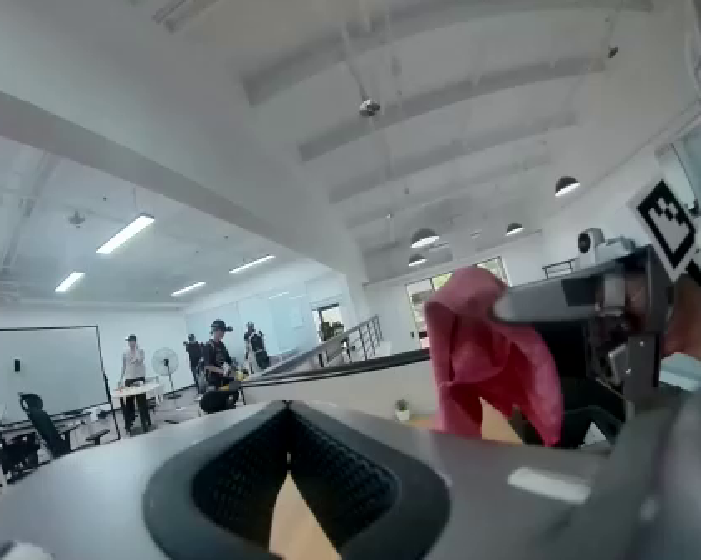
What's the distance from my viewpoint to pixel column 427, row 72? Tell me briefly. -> 2.90 m.
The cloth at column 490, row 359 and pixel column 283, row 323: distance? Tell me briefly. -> Around 6.47 m.
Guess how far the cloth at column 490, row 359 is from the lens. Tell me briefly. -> 0.18 m from the camera.
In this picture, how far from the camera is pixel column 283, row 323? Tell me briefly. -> It's 6.29 m away.
